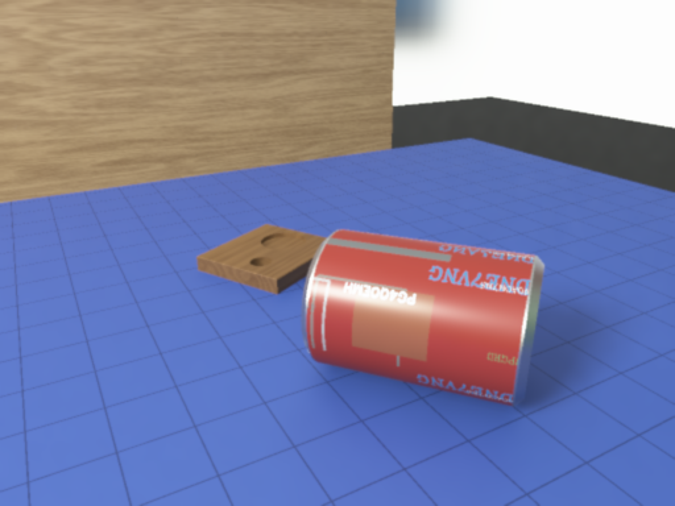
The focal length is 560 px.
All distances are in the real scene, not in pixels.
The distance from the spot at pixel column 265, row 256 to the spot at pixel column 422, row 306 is 193 mm.
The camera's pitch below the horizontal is 23 deg.
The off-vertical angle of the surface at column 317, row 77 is 0 deg.
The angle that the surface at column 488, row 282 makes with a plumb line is 59 deg.
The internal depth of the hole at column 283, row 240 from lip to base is 4 mm.
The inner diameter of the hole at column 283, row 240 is 36 mm.
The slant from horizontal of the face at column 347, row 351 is 75 deg.
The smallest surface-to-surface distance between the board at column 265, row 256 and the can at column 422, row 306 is 65 mm.
